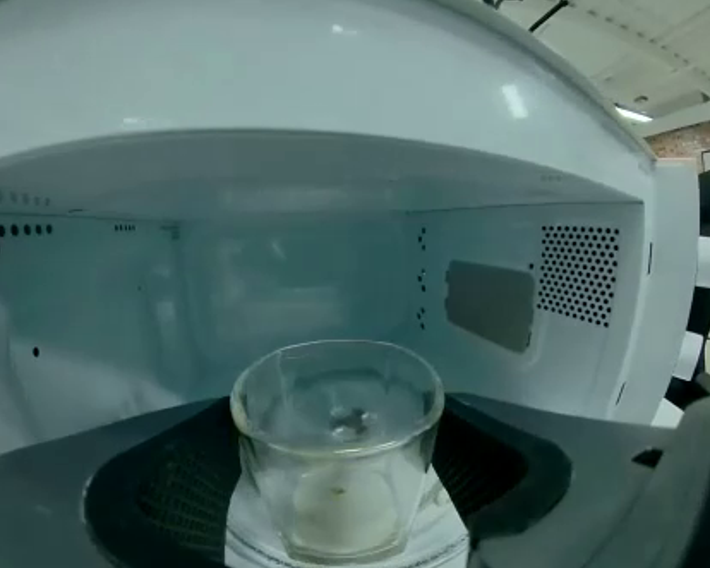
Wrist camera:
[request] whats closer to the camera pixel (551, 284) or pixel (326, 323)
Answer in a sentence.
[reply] Between pixel (326, 323) and pixel (551, 284), the nearer to the camera turns out to be pixel (551, 284).
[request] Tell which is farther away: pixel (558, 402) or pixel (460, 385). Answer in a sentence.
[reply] Of pixel (558, 402) and pixel (460, 385), the camera is farther from pixel (460, 385).
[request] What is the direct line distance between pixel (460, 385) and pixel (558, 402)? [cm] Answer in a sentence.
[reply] The distance from pixel (460, 385) to pixel (558, 402) is 11.3 cm.
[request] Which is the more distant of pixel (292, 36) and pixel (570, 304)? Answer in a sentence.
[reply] Looking at pixel (292, 36) and pixel (570, 304), the one further back is pixel (570, 304).
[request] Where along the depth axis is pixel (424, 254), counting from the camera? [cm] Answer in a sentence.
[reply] Seen from the camera, pixel (424, 254) lies at a depth of 31.6 cm.
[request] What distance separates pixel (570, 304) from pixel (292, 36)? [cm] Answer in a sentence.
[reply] Pixel (292, 36) lies at a distance from pixel (570, 304) of about 21.6 cm.
